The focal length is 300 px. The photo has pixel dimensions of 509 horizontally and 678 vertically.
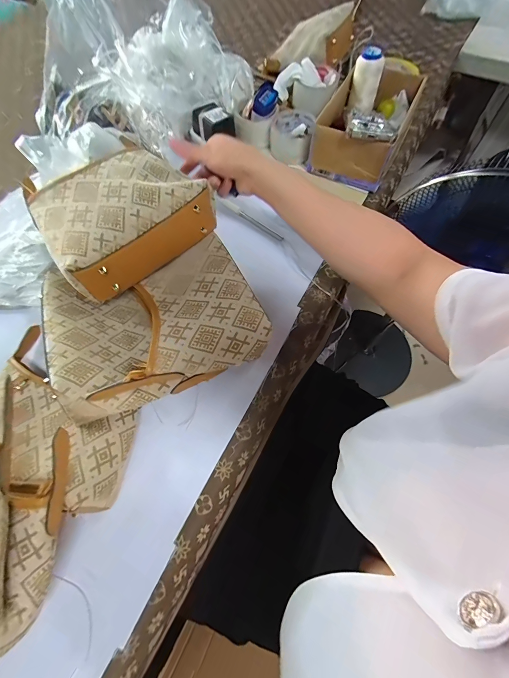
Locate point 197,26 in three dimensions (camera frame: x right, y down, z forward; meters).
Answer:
(-0.107, -0.587, 0.562)

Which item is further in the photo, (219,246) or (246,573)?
(246,573)

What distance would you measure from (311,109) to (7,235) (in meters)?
0.591

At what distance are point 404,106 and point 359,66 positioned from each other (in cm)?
11.9

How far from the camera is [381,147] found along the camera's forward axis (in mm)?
469

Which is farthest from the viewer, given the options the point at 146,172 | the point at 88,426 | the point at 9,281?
the point at 9,281

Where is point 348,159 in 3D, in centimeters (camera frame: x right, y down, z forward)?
(15.8, -30.2, 50.5)

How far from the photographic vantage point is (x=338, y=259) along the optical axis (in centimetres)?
38.9

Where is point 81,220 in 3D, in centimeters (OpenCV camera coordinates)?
(-19.6, -13.4, 33.8)

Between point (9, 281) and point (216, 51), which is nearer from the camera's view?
point (9, 281)

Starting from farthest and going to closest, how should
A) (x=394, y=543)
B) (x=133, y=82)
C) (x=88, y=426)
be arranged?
(x=133, y=82) → (x=88, y=426) → (x=394, y=543)

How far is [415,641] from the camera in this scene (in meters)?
0.170

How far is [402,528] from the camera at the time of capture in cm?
20.8

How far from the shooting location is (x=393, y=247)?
344 mm

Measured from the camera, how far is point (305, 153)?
1.787 ft

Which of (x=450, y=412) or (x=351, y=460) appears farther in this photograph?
(x=351, y=460)

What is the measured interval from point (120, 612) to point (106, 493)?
0.407 feet

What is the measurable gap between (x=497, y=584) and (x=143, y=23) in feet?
2.924

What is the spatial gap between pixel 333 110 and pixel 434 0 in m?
0.716

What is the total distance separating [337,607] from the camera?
0.215 metres

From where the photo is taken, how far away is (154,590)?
0.320 metres

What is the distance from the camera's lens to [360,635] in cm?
19.5

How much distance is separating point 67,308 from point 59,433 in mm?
167
